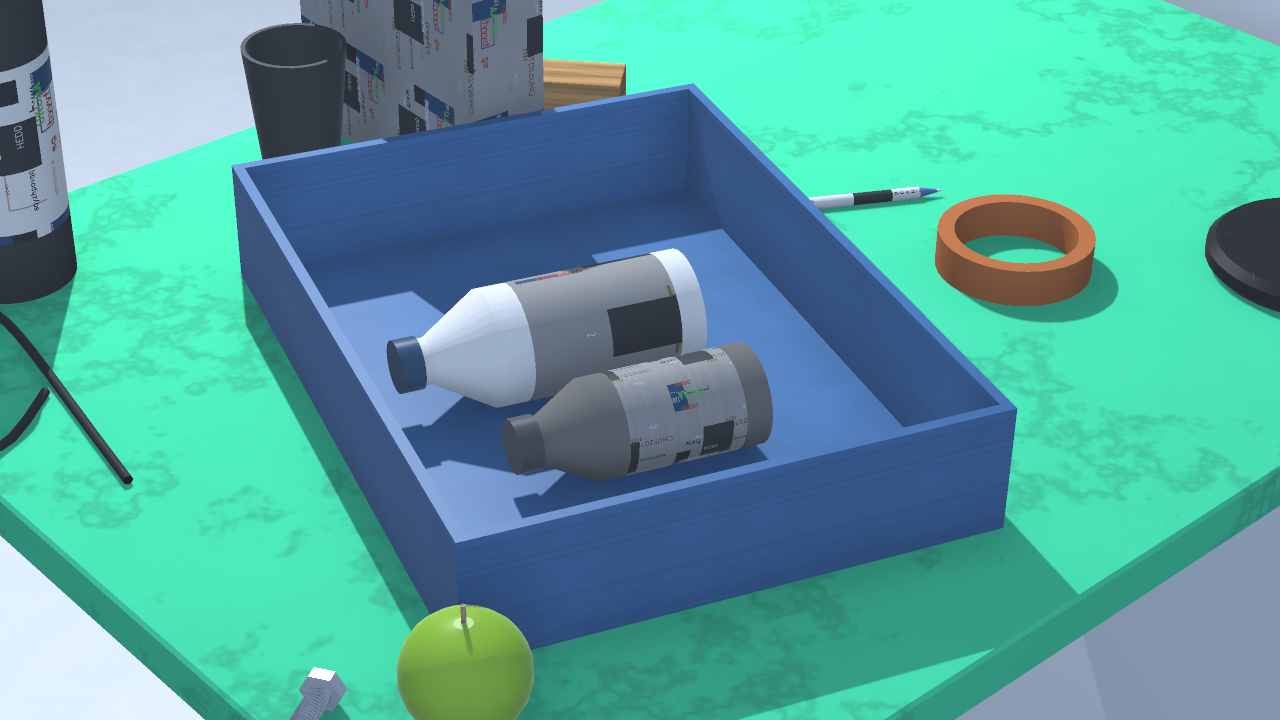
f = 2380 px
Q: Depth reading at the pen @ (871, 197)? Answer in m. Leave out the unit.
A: 1.53
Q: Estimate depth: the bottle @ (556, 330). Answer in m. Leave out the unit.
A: 1.30
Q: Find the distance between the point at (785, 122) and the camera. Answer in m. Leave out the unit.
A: 1.63
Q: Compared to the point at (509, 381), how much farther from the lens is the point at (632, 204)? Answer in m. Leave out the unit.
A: 0.23
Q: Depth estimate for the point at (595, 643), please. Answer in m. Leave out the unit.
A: 1.16
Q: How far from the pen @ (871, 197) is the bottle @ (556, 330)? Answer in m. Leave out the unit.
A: 0.32
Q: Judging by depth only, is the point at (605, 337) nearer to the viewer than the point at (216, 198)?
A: yes
